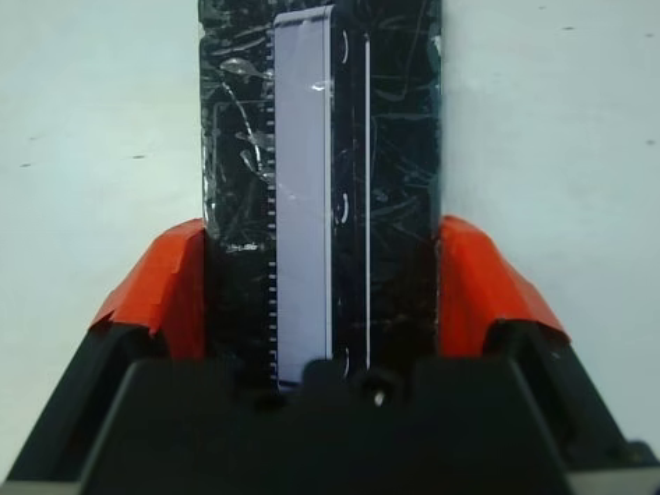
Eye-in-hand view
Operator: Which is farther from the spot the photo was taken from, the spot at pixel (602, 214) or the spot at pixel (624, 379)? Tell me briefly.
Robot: That's the spot at pixel (602, 214).
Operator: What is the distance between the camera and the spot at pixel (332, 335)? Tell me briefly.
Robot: Its depth is about 11.2 centimetres.
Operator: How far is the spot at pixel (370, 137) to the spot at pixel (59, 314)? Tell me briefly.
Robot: About 10.9 centimetres.
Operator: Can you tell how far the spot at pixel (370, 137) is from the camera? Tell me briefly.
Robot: 11.6 centimetres, roughly.
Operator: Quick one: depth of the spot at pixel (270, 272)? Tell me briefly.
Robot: Looks like 11.4 centimetres.
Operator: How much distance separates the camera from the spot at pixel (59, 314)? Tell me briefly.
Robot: 12.9 centimetres from the camera.
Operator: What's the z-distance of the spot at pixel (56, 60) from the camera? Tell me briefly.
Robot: Roughly 16.5 centimetres from the viewpoint.
